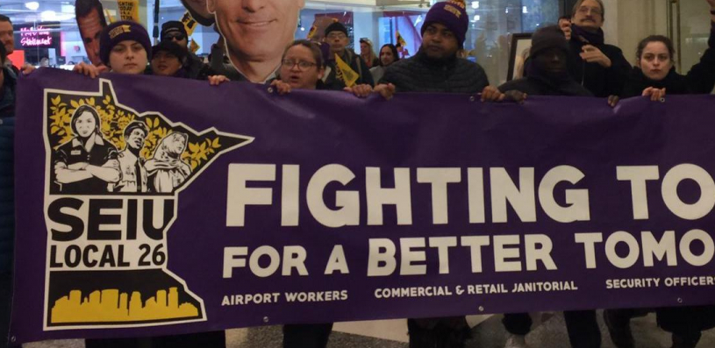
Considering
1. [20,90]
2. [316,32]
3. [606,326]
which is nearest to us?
[20,90]

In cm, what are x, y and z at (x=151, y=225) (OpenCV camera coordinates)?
(-73, 18, 327)

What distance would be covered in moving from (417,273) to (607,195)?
0.85m

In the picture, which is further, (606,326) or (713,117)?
(606,326)

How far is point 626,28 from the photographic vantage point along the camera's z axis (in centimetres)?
841

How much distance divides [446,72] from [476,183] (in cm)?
57

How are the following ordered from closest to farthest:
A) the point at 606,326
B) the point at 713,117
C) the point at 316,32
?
the point at 713,117 → the point at 606,326 → the point at 316,32

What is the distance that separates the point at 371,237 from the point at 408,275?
0.20 metres

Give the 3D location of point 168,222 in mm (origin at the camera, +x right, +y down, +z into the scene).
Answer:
(-674, 172, 3285)

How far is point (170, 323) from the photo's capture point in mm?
3257

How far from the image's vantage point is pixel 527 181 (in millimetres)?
3611

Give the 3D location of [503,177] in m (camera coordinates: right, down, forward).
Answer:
(0.58, 0.01, 3.60)

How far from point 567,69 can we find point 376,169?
1.00 metres

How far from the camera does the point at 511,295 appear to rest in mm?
3552

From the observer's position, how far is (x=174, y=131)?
334 centimetres

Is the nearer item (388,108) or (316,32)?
(388,108)

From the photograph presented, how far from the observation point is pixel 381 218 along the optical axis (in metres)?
3.50

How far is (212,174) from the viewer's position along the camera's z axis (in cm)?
336

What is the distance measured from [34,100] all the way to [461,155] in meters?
1.59

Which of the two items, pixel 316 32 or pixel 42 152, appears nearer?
pixel 42 152

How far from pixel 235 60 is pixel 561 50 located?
1.85 meters

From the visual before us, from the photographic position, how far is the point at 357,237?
3.47 meters

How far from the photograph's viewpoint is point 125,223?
3.24 m
